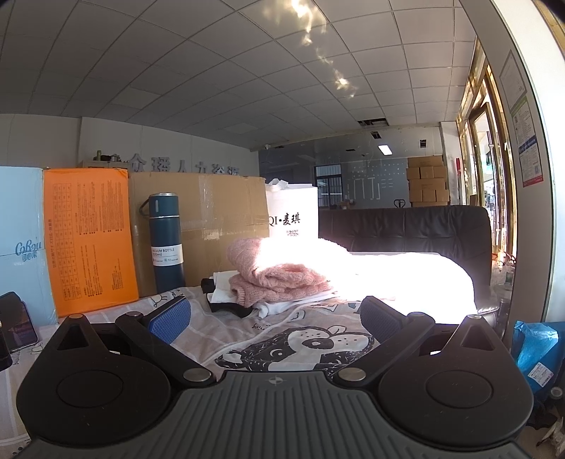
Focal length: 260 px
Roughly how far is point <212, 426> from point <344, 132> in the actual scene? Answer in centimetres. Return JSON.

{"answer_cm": 582.9}

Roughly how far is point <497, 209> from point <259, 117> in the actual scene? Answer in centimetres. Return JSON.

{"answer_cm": 402.5}

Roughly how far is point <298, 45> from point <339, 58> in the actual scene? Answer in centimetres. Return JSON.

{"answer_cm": 53.5}

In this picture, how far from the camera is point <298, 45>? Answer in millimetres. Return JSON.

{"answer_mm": 2220}

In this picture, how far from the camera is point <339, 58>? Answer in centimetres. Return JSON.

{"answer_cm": 244.8}

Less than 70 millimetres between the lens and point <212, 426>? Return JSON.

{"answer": true}

